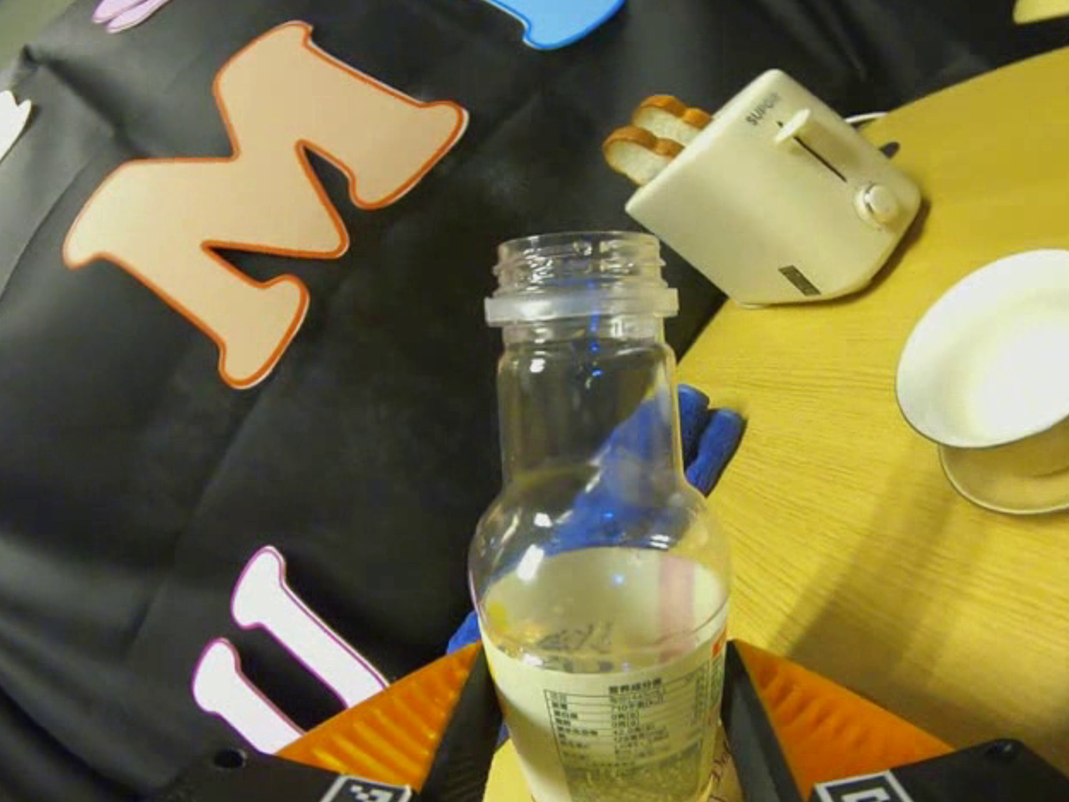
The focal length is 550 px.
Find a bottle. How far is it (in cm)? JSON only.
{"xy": [602, 545], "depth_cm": 9.7}
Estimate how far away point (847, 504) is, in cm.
23.4
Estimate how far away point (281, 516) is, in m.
0.457
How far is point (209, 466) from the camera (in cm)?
42.4
